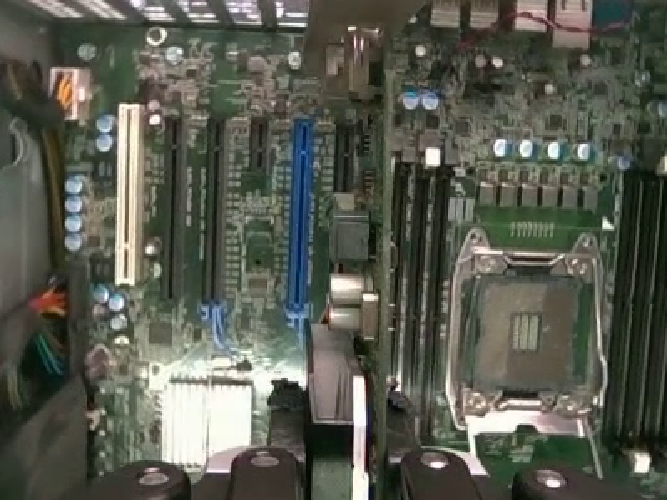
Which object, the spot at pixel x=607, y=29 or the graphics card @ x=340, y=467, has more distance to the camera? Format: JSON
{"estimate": "spot at pixel x=607, y=29"}
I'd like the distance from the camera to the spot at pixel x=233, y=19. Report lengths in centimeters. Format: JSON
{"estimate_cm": 28.7}
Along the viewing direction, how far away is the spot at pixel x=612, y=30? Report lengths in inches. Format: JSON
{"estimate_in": 12.5}
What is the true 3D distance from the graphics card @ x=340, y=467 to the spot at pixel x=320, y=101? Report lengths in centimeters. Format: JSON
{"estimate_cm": 22.2}
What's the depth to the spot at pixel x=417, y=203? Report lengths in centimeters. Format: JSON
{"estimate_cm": 32.4}
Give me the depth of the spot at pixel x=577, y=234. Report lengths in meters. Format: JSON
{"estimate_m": 0.332}
